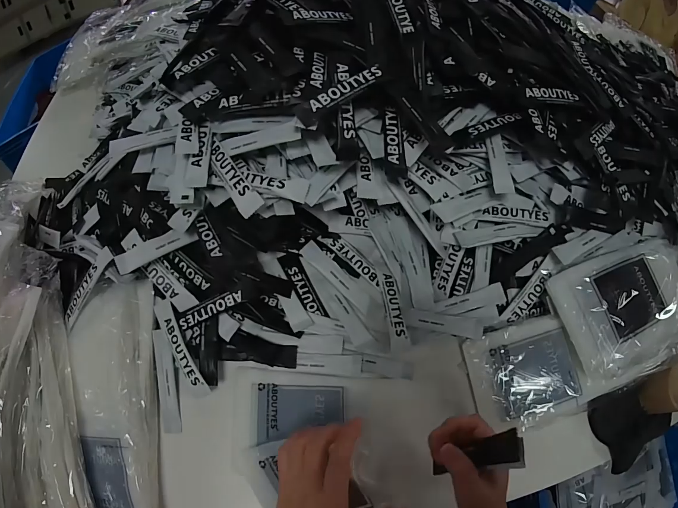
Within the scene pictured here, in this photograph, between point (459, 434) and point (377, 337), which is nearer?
point (459, 434)

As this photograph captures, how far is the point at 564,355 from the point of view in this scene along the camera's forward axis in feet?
1.143

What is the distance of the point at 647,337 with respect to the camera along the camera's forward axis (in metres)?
0.293

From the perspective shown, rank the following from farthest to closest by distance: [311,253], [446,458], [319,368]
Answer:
[311,253]
[319,368]
[446,458]

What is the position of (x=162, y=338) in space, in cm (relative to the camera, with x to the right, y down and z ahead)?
(-20.8, 9.5, 38.4)

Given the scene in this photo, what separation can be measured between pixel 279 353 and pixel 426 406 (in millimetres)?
174

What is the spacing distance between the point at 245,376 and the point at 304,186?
0.219 m

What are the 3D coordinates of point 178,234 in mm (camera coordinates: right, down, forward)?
(-177, -24, 373)

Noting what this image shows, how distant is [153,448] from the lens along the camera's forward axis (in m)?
0.331

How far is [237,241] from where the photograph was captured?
408 millimetres

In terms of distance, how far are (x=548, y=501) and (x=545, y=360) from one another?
284 mm

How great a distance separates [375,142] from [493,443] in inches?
12.32

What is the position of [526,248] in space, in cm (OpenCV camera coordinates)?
(23.3, -0.9, 41.3)

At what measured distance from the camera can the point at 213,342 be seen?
38.4cm

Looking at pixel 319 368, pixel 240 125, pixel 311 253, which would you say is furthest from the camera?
pixel 311 253

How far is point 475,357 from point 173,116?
0.446 m

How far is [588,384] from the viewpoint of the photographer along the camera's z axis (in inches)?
12.73

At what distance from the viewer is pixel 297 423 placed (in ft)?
1.204

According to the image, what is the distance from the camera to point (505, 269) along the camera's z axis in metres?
0.442

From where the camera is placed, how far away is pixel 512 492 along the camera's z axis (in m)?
0.368

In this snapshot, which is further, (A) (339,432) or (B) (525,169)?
(B) (525,169)

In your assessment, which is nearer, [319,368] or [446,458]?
[446,458]

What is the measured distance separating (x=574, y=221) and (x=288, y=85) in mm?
357
